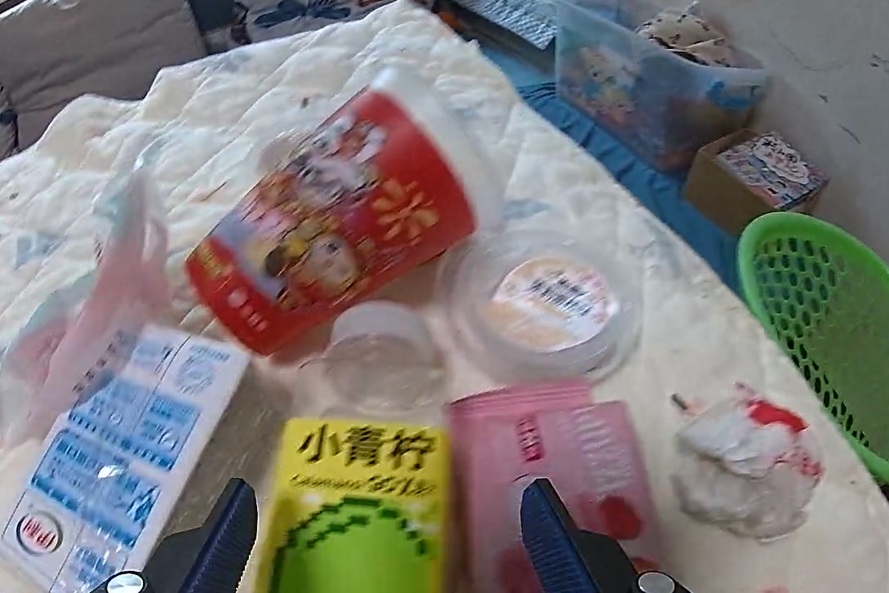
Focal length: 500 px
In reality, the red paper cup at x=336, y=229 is 6.0 cm wide.
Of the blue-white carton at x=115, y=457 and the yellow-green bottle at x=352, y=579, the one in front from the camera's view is the yellow-green bottle.
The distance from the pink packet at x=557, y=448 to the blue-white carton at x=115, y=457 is 14.8 cm.
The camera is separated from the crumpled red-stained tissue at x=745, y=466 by 13.7 cm.
